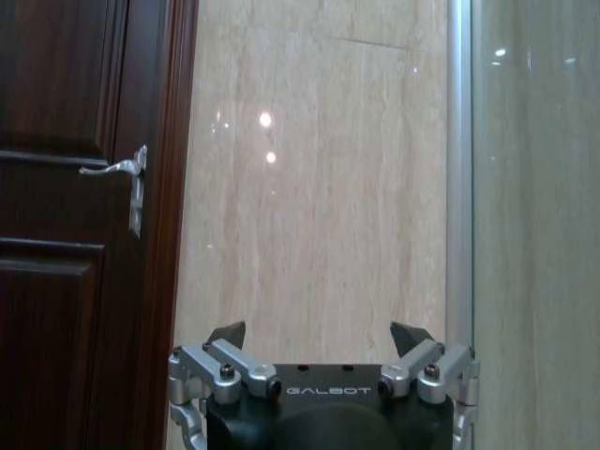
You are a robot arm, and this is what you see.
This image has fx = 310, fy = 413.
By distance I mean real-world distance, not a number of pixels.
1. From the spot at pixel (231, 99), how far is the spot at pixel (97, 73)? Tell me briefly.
~12.9 in
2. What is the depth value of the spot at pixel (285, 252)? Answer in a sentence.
The camera is 22.1 in from the spot at pixel (285, 252).
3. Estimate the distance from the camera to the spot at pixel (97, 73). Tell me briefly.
Looks like 25.6 in.
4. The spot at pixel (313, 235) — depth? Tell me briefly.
Close to 22.4 in.
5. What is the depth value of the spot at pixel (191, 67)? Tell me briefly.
21.8 in, roughly.
